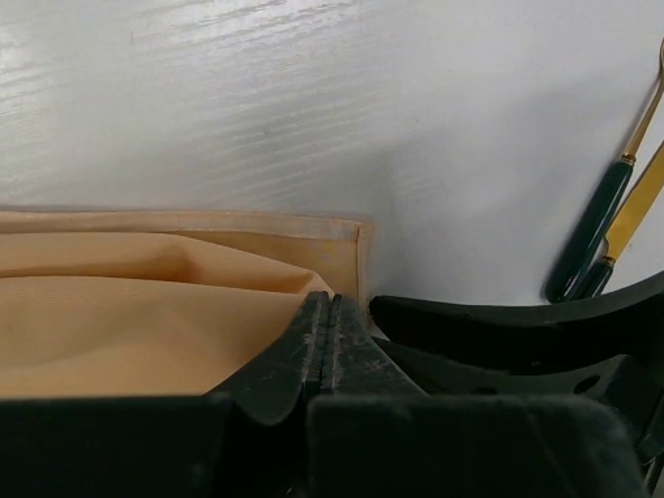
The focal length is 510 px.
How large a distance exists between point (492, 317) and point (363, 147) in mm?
81

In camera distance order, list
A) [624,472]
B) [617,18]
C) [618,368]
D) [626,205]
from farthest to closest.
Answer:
1. [626,205]
2. [617,18]
3. [618,368]
4. [624,472]

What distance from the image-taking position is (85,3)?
148 millimetres

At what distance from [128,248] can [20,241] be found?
31 millimetres

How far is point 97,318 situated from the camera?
171 millimetres

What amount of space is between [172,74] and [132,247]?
5.7cm

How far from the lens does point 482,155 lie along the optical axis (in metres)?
0.225

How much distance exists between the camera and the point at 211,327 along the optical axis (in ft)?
0.586

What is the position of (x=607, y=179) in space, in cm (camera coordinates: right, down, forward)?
(14.5, -3.7, 26.1)

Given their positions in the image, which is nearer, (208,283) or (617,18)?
(208,283)

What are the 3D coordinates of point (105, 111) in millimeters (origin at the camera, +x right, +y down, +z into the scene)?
(-70, -42, 159)

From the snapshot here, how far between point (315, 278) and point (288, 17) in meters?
0.088

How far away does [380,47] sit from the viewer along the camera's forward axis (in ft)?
0.618

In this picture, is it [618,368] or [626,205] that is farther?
[626,205]

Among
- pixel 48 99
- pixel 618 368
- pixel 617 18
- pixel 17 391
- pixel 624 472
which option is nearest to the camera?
pixel 624 472

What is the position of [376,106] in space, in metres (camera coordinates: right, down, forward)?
(0.017, -0.055, 0.196)

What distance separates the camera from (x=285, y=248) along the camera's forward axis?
200mm

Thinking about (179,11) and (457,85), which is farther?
(457,85)

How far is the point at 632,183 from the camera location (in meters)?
0.274

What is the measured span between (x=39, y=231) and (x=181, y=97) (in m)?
0.061

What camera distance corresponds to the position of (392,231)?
21.9 centimetres

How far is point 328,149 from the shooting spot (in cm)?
19.4

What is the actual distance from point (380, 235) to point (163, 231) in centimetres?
8.8
